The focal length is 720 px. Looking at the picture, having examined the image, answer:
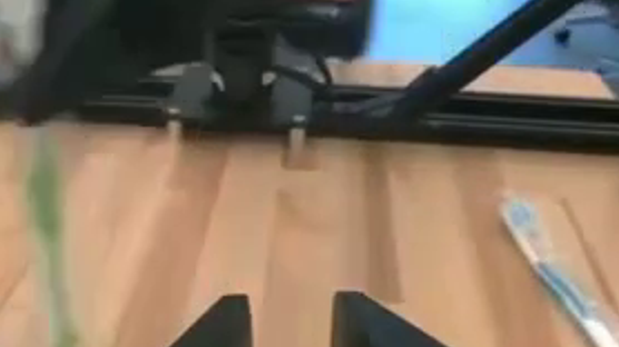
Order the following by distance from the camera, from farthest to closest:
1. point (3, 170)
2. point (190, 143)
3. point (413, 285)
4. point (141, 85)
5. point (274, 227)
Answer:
1. point (141, 85)
2. point (190, 143)
3. point (3, 170)
4. point (274, 227)
5. point (413, 285)

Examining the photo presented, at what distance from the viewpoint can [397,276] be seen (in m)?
0.48

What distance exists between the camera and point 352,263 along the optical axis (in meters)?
0.49

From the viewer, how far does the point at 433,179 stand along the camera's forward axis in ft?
1.93

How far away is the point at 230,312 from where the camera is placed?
0.10 metres

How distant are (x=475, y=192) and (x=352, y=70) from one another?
239mm

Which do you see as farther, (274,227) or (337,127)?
(337,127)

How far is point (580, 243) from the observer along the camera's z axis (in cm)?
52.4

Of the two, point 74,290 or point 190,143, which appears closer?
point 74,290

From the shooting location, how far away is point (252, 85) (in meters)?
0.63

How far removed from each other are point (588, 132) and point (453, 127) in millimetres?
113

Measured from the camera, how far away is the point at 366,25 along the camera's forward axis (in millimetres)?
249

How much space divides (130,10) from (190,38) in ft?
0.09

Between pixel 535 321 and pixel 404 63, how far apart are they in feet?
1.29

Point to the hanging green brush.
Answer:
(45, 272)

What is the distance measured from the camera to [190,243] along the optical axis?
494 mm

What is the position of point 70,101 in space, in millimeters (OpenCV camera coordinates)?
(-73, -22, 213)

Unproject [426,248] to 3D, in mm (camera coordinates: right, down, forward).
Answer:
(79, 51, 507)
